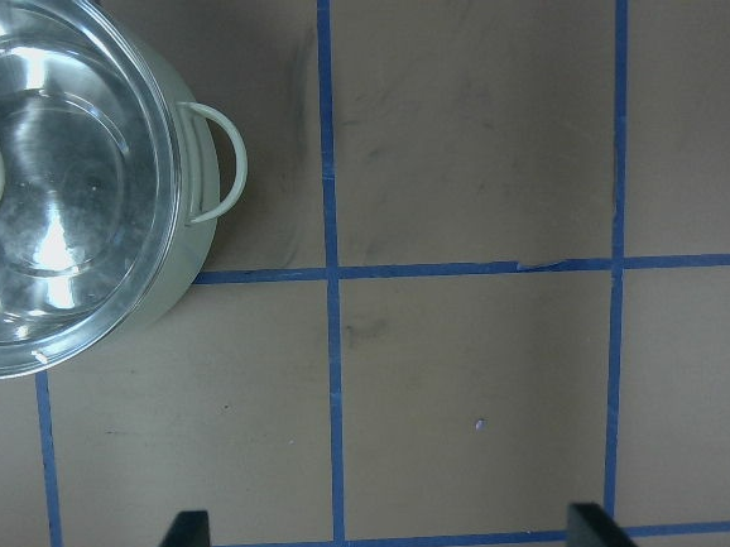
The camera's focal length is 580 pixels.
Q1. Should the hand be moved left or right to match up with the lid? Reply in plain English.
A1. Left, that's it.

Q2. Ignoring left-right and up-down, how far ahead of the fingers along the approach axis is the lid? Round it. Reply in plain English.
A2. 24 cm forward.

